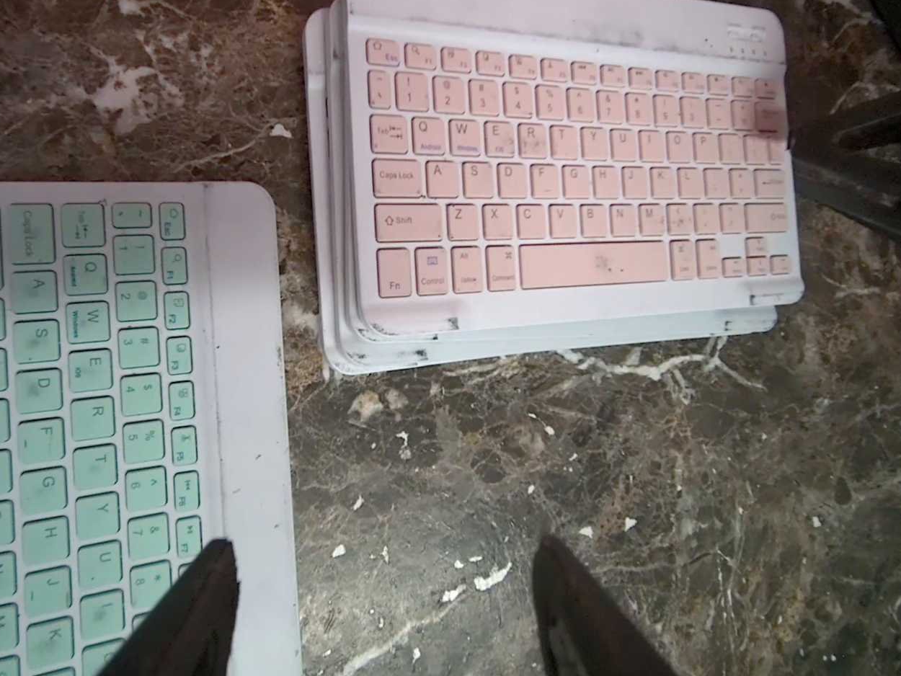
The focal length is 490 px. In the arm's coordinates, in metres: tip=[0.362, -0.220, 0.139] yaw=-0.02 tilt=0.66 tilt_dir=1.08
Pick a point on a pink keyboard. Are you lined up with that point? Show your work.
Pink keyboard: pixel (558, 173)
Spot straight below the gripper: (290, 446)
Gap right in the picture ≈ 0.116 m
Gap up in the picture ≈ 0.112 m
Picture right, in the arm's axes = (cos(yaw), sin(yaw)) = (cos(-0.02), sin(-0.02)) = (1.000, -0.020)
Picture up, in the arm's axes = (-sin(yaw), cos(yaw)) = (0.020, 1.000)
Move = gap right · picture right + gap up · picture up = 0.116 · (1.000, -0.020) + 0.112 · (0.020, 1.000) = (0.118, 0.110) m
Goal = tip + move = (0.362, -0.220) + (0.118, 0.110) = (0.480, -0.110) m
Length of the move = √(0.118² + 0.110²) = 0.161 m
Lined up (within 0.02 m)? 0.161 ≥ 0.02, so no
